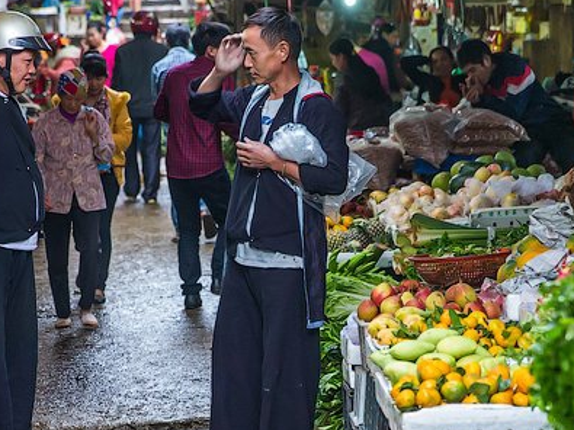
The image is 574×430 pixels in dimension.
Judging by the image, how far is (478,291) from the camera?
7.05 meters

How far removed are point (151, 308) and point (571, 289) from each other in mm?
7830

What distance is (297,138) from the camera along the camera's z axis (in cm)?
615

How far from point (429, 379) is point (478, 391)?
0.59 feet

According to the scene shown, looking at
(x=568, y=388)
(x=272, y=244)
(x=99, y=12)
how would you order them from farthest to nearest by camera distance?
1. (x=99, y=12)
2. (x=272, y=244)
3. (x=568, y=388)

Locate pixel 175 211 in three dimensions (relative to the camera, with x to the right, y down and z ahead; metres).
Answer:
(-0.92, -0.03, 12.04)

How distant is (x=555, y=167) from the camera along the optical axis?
38.0ft

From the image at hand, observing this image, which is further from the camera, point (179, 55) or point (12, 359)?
point (179, 55)

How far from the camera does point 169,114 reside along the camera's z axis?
10613 millimetres

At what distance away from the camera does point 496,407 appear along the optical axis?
503 centimetres

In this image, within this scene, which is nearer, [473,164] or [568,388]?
[568,388]

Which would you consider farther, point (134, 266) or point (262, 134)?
point (134, 266)

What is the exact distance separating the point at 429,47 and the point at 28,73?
1446 cm

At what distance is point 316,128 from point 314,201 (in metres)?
0.31

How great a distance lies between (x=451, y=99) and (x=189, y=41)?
8.45ft

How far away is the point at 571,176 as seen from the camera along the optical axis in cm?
882

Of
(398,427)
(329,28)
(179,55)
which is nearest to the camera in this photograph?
(398,427)

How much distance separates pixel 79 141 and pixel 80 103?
0.27 m

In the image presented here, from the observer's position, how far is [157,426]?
7820 mm

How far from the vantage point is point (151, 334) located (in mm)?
10316

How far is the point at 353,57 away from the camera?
14176 millimetres

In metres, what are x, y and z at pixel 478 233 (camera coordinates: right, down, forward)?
(1.03, 0.10, 7.90)

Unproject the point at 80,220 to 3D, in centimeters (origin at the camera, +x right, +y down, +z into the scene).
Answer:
(-149, 4, 1058)
